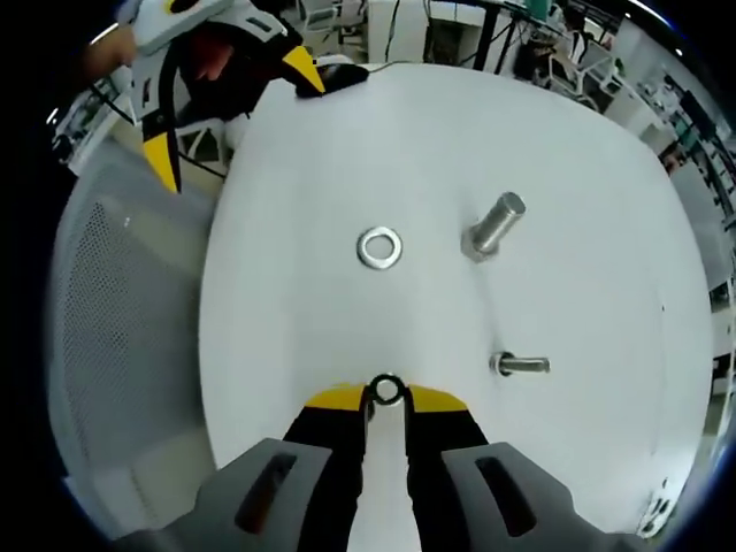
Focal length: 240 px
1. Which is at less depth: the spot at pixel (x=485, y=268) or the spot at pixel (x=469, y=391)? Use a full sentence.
For the spot at pixel (x=485, y=268) versus the spot at pixel (x=469, y=391), closer to the camera is the spot at pixel (x=469, y=391).
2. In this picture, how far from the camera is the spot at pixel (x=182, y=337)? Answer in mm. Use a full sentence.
Judging by eye, the spot at pixel (x=182, y=337) is 165 millimeters from the camera.
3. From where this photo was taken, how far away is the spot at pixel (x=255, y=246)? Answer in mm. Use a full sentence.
The distance between the lens and the spot at pixel (x=255, y=246) is 192 millimeters.
